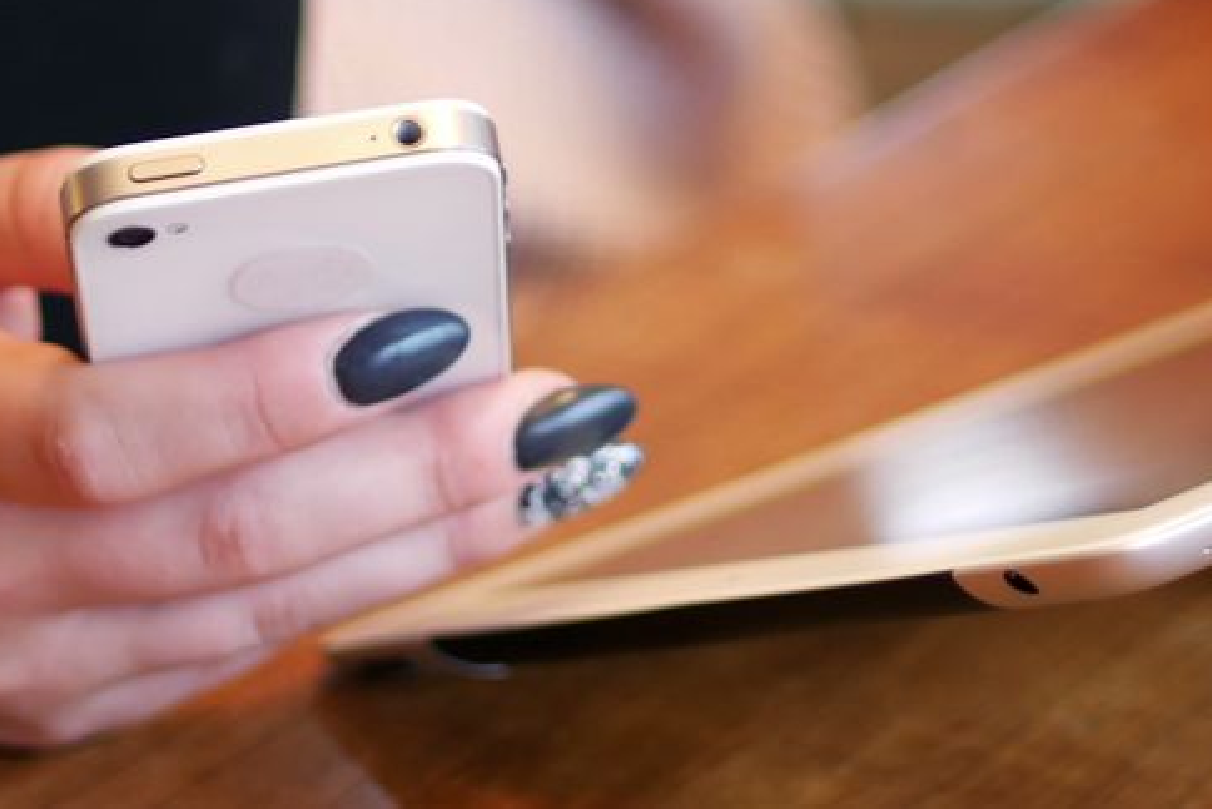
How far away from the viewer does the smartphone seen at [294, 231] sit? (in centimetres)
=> 55.1 cm
